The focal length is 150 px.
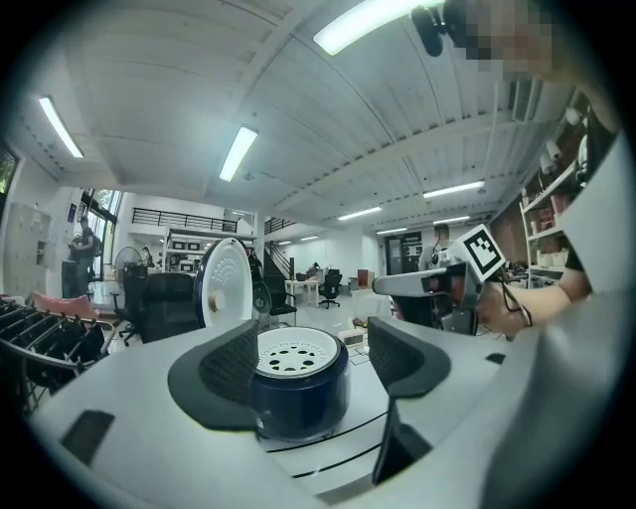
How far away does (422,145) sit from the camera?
154.2 cm

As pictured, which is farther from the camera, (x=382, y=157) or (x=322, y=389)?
(x=382, y=157)

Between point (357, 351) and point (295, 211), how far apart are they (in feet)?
14.199

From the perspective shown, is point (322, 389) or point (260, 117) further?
point (260, 117)

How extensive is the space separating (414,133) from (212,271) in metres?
2.587

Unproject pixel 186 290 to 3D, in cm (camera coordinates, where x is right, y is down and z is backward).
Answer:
(-85.7, 27.3, -78.4)

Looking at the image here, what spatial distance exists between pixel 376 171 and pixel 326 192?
1.262 m

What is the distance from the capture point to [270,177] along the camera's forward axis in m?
2.649

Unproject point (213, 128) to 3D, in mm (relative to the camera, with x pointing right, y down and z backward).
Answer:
(-1297, -1514, -1344)

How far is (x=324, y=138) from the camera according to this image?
1785 mm

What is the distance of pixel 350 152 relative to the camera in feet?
6.774

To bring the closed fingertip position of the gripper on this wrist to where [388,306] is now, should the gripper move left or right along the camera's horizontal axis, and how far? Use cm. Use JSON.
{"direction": "right", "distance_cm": 83.6}

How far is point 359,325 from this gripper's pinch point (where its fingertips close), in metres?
1.680

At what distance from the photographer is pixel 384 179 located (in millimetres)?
2767

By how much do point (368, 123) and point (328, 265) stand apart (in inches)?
187.93

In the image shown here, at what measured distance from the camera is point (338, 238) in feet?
18.038

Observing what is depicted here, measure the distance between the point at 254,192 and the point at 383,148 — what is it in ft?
9.176

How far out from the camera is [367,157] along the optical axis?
2115 millimetres

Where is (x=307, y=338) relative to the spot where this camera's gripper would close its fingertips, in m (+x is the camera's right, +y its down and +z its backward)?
(-0.034, 0.205, -0.286)

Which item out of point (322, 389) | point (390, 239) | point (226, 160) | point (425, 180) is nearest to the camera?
point (322, 389)

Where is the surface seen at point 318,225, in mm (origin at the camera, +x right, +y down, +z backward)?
(60, -831, -5082)

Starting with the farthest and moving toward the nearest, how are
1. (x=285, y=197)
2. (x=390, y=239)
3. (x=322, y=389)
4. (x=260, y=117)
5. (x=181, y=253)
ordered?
(x=390, y=239)
(x=285, y=197)
(x=181, y=253)
(x=260, y=117)
(x=322, y=389)

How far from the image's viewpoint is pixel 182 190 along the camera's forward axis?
2.447 metres

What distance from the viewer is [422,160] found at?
6.674 ft

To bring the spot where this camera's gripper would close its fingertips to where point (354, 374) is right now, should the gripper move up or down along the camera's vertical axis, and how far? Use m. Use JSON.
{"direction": "down", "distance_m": 0.435}

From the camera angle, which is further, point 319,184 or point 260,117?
point 319,184

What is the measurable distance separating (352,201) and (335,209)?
672 mm
